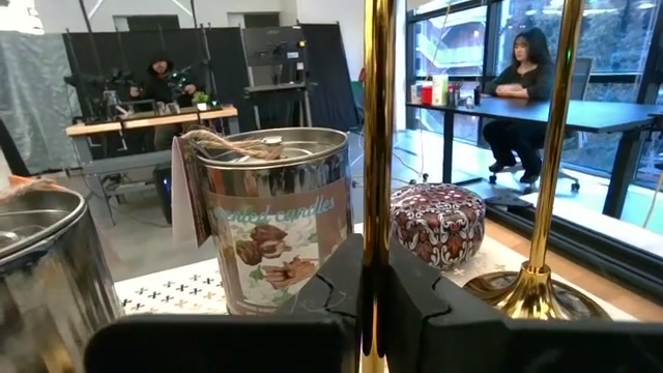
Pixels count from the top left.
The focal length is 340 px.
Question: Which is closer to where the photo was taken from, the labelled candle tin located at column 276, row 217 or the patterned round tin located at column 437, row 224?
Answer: The labelled candle tin

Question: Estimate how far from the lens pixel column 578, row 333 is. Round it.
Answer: Around 3 cm

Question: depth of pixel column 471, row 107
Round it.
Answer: Around 233 cm

